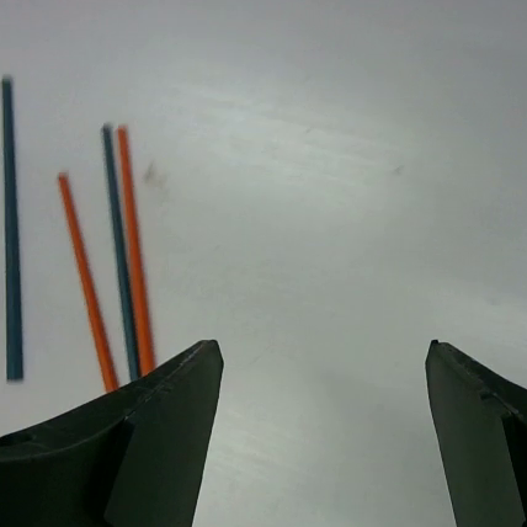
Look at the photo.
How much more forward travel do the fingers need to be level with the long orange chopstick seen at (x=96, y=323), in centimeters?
8.9

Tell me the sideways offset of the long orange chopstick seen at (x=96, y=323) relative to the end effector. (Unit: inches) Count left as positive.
+5.3

